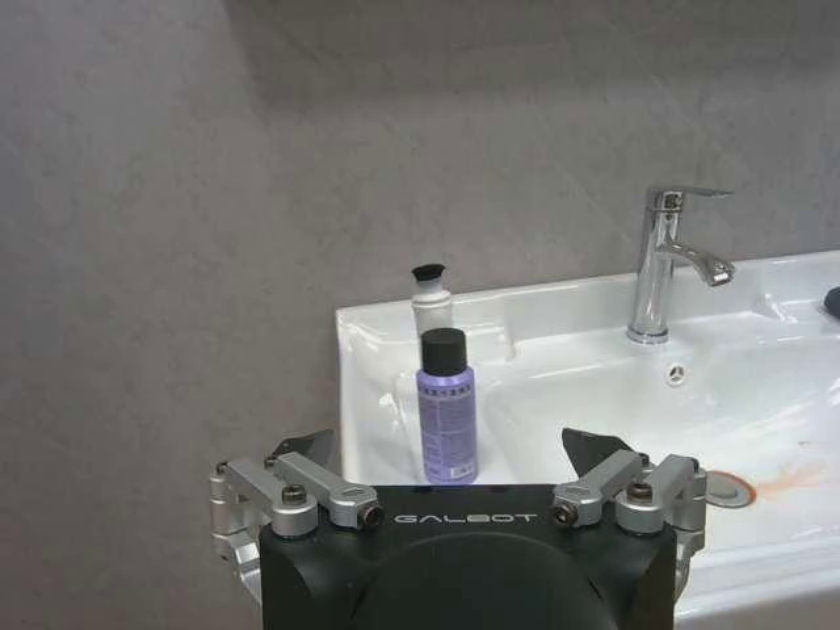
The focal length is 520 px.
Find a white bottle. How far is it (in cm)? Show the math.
Pixel: (433, 301)
Endpoints: (413, 301), (450, 294)
Apparent size = sqrt((450 - 413)^2 + (301 - 294)^2) = 38 px
Real size ≈ 3.6 cm
Distance from the camera = focal length * real size / apparent size = 520 * 3.6 / 38 = 49.3 cm
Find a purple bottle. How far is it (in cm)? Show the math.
Pixel: (444, 379)
Endpoints: (419, 407), (474, 405)
Apparent size = sqrt((474 - 419)^2 + (407 - 405)^2) = 55 px
Real size ≈ 4.2 cm
Distance from the camera = focal length * real size / apparent size = 520 * 4.2 / 55 = 39.7 cm
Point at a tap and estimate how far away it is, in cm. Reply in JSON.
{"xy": [663, 250], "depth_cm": 60.9}
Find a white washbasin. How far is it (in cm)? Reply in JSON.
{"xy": [754, 406], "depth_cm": 63.8}
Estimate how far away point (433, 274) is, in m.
0.49
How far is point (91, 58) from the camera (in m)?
0.54
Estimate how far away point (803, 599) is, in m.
0.27
